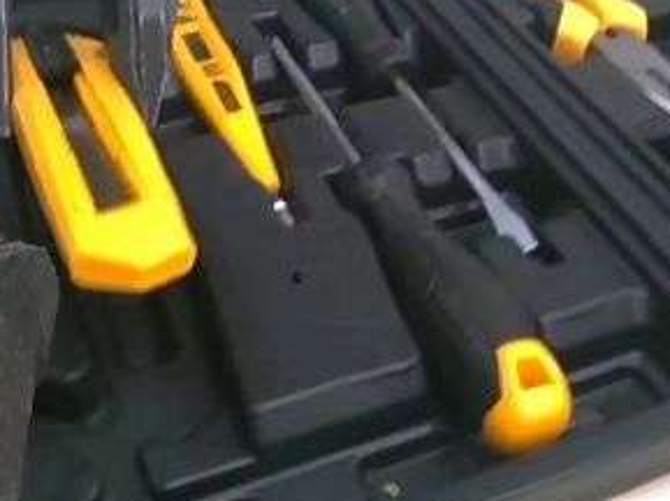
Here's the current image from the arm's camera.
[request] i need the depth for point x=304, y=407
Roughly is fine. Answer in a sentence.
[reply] I'd say 7 inches.
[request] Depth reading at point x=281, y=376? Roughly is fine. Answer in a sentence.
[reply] I'd estimate 8 inches.
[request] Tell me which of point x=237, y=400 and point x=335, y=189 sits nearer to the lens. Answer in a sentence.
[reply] The nearer one is point x=237, y=400.
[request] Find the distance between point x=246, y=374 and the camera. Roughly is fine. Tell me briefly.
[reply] Roughly 8 inches.
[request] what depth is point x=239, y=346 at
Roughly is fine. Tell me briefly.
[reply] Looks like 8 inches.
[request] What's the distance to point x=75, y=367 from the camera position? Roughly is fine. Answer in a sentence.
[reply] Point x=75, y=367 sits about 8 inches away.
